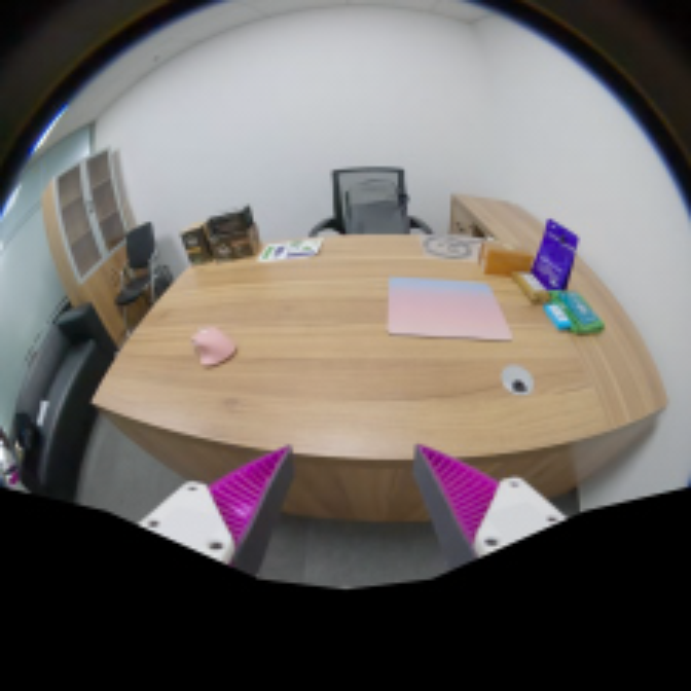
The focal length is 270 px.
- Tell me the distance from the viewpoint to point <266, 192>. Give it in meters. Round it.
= 1.47
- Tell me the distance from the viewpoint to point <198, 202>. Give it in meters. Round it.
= 1.54
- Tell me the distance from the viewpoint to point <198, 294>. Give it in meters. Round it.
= 0.58
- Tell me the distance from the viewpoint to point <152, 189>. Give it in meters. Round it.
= 1.46
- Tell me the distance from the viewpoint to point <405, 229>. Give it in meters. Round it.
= 1.13
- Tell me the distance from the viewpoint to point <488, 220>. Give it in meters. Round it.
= 0.89
